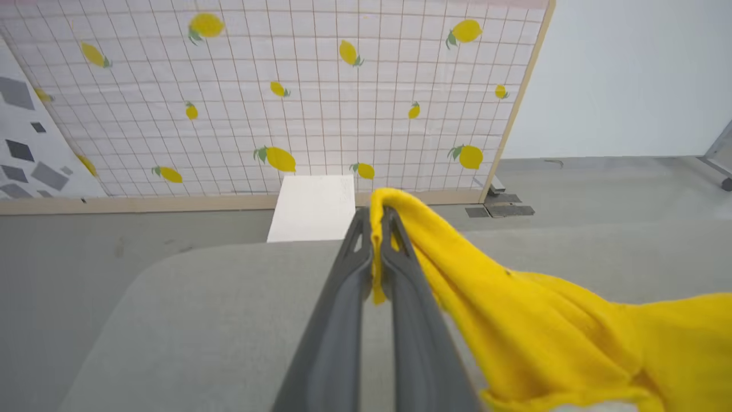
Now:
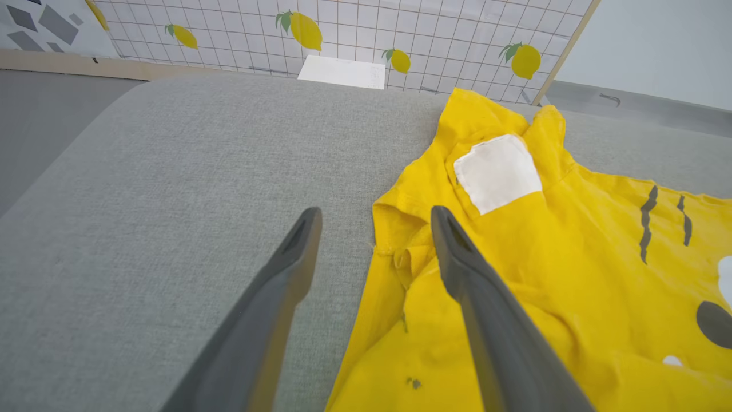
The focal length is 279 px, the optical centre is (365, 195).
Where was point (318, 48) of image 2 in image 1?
[293, 170]
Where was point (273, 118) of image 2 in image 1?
[266, 303]
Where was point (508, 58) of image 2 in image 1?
[455, 157]
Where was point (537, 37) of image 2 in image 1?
[475, 139]
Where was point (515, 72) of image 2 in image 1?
[464, 165]
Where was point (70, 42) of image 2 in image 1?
[59, 189]
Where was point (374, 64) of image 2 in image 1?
[343, 176]
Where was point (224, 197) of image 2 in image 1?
[238, 400]
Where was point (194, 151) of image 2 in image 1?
[206, 352]
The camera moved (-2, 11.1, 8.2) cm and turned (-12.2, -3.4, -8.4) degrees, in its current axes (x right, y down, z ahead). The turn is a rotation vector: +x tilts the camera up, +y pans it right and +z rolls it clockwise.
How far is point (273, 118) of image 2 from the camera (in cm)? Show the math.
Match in image 1: (266, 303)
Lens distortion: small
Without the rotation = (266, 303) rotated by (12.2, 3.4, 8.4) degrees = (279, 225)
Shift in y = 225 − 118 = 107 px
Pixels from centre = 225 − 195 = 30 px
Depth = (focal length × move down − pixels from centre × move ahead) ÷ shift = (279 × 11.1 − 30 × 8.2) ÷ 107 = (3096.9 − 246) ÷ 107 = 2850.9 ÷ 107 = 26.6 cm
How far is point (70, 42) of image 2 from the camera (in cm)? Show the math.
Match in image 1: (59, 189)
Lens distortion: too large to triangulate
Estimated depth ≈ 73.9 cm
